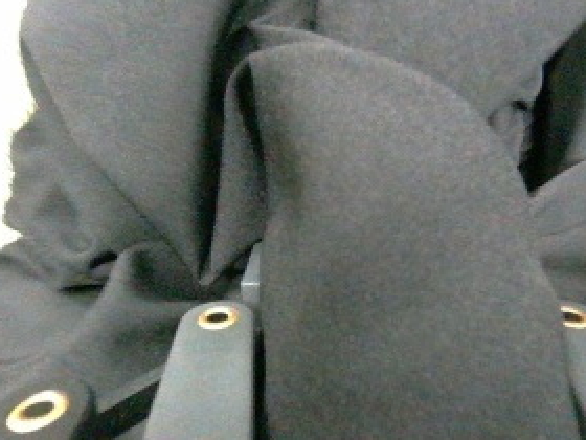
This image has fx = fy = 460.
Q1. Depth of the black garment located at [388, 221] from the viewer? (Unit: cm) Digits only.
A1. 6.5

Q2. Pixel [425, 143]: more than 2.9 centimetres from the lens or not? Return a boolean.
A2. True

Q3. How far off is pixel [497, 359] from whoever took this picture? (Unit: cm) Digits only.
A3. 5.7

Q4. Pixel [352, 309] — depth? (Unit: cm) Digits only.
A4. 6.4

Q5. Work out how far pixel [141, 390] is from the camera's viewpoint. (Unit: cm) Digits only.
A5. 7.4

